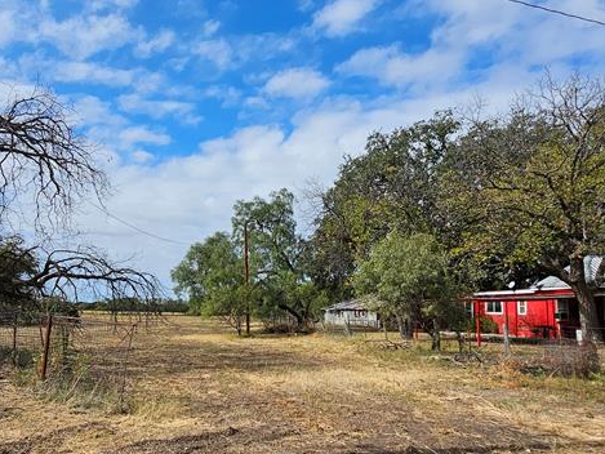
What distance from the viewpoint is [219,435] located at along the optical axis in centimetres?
644

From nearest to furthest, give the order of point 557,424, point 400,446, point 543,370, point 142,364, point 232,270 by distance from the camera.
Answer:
point 400,446
point 557,424
point 543,370
point 142,364
point 232,270

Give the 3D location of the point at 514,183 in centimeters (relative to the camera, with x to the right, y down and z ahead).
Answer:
(646, -126, 1665)

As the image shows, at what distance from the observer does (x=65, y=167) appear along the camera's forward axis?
14218mm

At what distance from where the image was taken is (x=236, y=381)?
11747 mm

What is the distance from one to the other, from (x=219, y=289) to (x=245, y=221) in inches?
376

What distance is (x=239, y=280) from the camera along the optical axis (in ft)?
118

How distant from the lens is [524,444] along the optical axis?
631cm

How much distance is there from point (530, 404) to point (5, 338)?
1879 centimetres

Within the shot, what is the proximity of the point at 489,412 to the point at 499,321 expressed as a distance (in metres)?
21.3

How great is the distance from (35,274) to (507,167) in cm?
1512

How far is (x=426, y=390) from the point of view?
1051 centimetres

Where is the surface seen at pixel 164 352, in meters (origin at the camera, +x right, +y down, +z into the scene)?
(-5.15, 4.74, 19.31)

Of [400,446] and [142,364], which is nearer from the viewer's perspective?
[400,446]

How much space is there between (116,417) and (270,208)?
117ft

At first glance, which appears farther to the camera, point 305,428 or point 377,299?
point 377,299

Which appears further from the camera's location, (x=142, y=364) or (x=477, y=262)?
(x=477, y=262)

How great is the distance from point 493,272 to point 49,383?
2513cm

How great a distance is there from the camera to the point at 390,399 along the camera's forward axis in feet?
30.8

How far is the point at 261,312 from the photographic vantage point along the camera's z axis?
110ft

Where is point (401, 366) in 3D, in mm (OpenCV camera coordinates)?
(2757, 3987, 14863)

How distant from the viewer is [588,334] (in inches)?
713

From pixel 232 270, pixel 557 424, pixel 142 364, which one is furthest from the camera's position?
pixel 232 270
